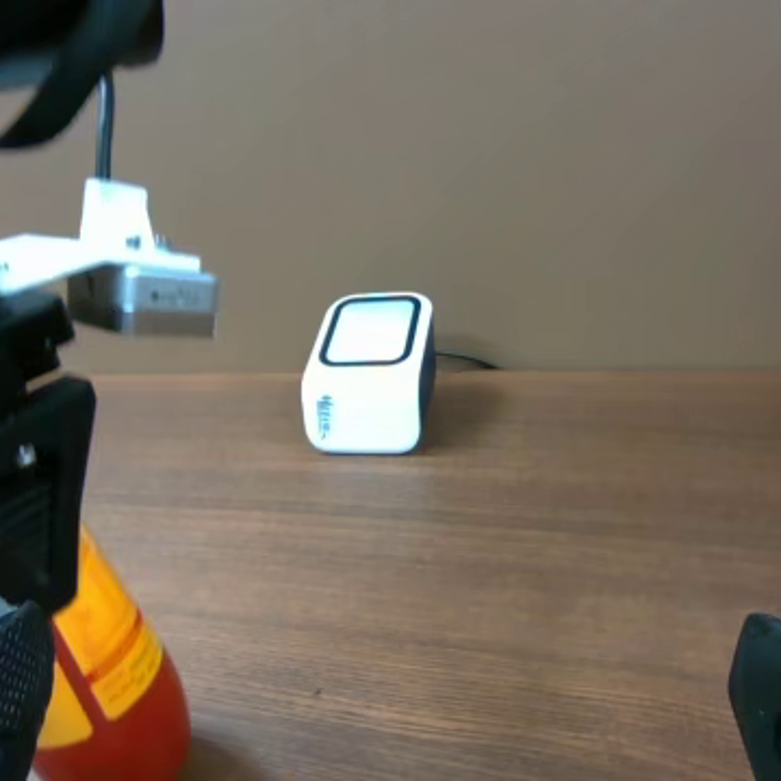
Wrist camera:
Operator: If the bottle near (x=118, y=727) and the white cube scanner swapped places, would the bottle near (x=118, y=727) end up closer to the camera than it is now?
(a) no
(b) yes
Robot: a
Operator: If the gripper moves left in the camera's view, relative to the bottle near (x=118, y=727) is it heading toward it or away from it?
(a) toward it
(b) away from it
Robot: a
Operator: If the white cube scanner and the bottle near (x=118, y=727) traded places in a tray, with the bottle near (x=118, y=727) moving to where the white cube scanner is, which way in the image would the bottle near (x=118, y=727) move, right or left?
(a) right
(b) left
Robot: a
Operator: Suppose the image is mirrored top-to-bottom; is the white cube scanner then positioned lower in it than the bottle near (x=118, y=727)?
(a) yes
(b) no
Robot: a
